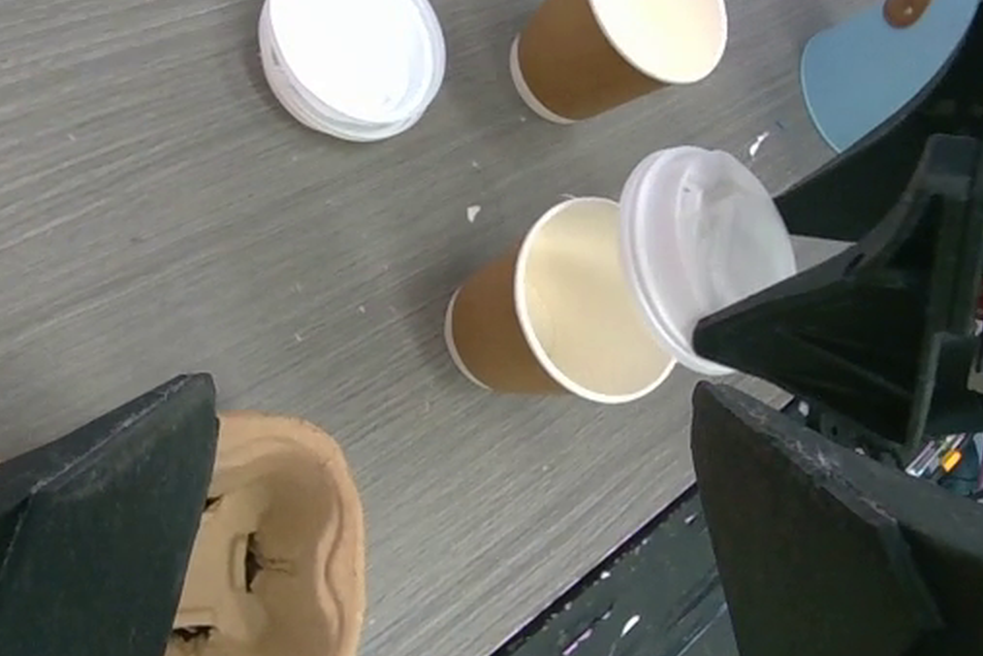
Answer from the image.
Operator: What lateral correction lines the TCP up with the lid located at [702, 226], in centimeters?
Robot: right 9.0
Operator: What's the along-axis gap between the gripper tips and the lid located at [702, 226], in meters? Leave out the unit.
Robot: 0.134
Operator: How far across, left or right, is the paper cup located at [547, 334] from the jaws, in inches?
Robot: right 1.5
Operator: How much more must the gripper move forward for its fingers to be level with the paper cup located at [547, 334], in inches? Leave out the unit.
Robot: 5.1
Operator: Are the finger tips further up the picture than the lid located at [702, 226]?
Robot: no
